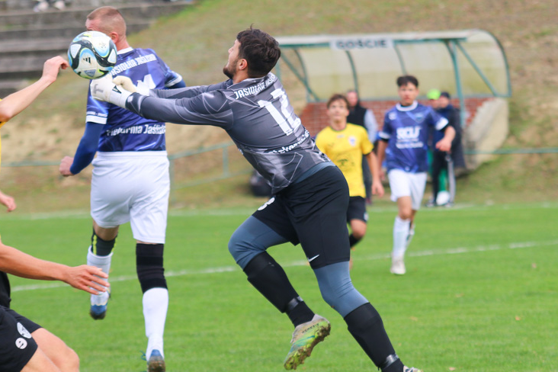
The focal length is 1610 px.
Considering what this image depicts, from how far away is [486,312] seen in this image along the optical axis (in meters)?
14.8

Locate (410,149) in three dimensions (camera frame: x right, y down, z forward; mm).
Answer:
(1647, -454, 20135)

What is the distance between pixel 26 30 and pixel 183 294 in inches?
1786

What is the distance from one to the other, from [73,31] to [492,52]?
22.8 metres

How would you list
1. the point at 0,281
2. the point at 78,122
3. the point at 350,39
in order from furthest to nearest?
the point at 78,122 → the point at 350,39 → the point at 0,281

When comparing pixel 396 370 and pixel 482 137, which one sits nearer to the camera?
pixel 396 370

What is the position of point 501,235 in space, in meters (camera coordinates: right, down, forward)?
(3.70, 0.82, 26.66)

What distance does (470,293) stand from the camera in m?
16.9

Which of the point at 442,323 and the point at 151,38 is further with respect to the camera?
the point at 151,38

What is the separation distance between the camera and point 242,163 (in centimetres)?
4432

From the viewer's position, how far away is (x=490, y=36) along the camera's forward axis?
4190 cm

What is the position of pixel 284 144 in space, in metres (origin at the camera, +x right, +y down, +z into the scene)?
(0.03, -0.25, 9.51)

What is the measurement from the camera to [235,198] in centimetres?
4116

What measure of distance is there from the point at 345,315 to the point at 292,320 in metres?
0.75

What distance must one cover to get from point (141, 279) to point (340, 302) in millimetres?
2365

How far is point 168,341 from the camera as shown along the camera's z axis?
13639 mm

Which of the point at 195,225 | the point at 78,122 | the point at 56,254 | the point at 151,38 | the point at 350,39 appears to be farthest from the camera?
the point at 151,38

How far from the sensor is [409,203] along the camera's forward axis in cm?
1996

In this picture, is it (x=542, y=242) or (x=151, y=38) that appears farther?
(x=151, y=38)

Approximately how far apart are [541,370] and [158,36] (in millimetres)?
49872

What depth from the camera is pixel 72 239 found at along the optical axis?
28.0m

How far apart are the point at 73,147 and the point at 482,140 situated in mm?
13086

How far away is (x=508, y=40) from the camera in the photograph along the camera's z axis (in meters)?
51.9
